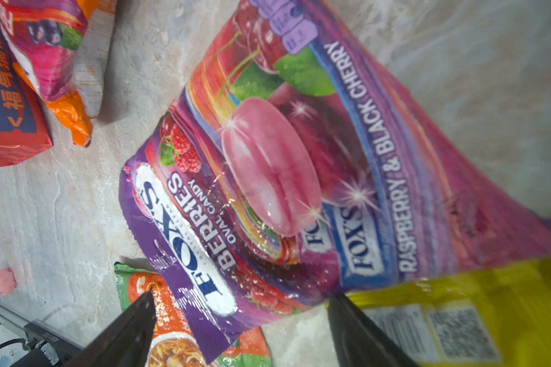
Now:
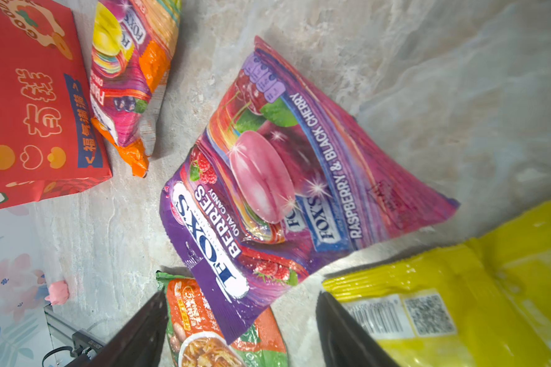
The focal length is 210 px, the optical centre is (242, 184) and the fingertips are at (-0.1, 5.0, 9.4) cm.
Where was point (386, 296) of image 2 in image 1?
[402, 306]
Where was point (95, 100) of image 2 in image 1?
[4, 28]
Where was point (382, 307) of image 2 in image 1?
[397, 319]
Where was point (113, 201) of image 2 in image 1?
[56, 177]
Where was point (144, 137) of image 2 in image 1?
[84, 89]
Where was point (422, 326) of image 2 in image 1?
[451, 348]
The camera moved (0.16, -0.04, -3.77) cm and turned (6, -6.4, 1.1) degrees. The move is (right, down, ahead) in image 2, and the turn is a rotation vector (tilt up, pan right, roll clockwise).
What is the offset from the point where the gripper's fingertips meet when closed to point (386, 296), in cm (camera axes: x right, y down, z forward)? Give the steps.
In image 1: (402, 306)
Lens distortion: small
Corrected for the turn = (402, 306) rotated by (-6, 6.4, -1.1) degrees = (460, 349)
Shift in x = 460 - 386 = 74 px
Pixels from centre = 460 - 242 = 218 px
Depth = (focal length * move right - pixels from centre * move ahead) / shift = (210 * 0.16 - 218 * (-3.77)) / 74 = (33.6 - (-821.86)) / 74 = 855.46 / 74 = 11.6 cm
Right of the camera ≈ 8.0 cm
Down from the camera ≈ 5.8 cm
Offset = (right, down, depth) - fingertips = (8.0, 5.8, 11.6) - (-0.1, 5.0, 9.4) = (8.1, 0.8, 2.2) cm
Would the fingertips close on that exact spot? no
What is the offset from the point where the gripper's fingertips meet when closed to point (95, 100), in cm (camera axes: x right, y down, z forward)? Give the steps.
In image 1: (4, 28)
Lens distortion: small
Corrected for the turn = (4, 28) rotated by (-6, 6.4, -1.1) degrees = (62, 77)
Shift in x = 62 - 95 = -33 px
Pixels from centre = 62 - 242 = -180 px
Depth = (focal length * move right - pixels from centre * move ahead) / shift = (210 * 0.16 - (-180) * (-3.77)) / (-33) = (33.6 - 678.6) / (-33) = -645 / (-33) = 19.5 cm
Right of the camera ≈ -13.7 cm
Down from the camera ≈ -7.4 cm
Offset = (right, down, depth) - fingertips = (-13.7, -7.4, 19.5) - (-0.1, 5.0, 9.4) = (-13.6, -12.4, 10.1) cm
Would the fingertips close on that exact spot? no
